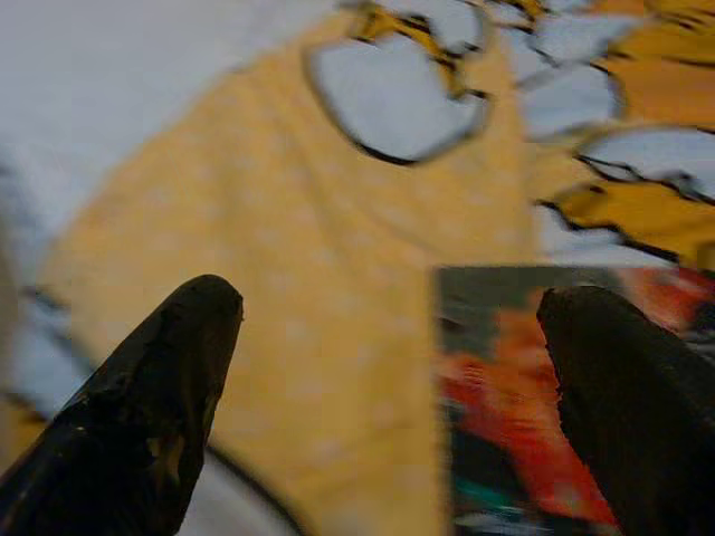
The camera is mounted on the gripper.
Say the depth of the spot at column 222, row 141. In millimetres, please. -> 267 mm from the camera.
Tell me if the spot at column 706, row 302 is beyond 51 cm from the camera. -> no
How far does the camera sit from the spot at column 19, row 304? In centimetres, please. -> Maybe 24.1 cm.
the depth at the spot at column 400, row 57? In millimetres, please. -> About 321 mm.
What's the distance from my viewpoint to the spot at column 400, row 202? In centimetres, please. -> 24.6 cm.
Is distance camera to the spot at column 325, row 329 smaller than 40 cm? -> yes
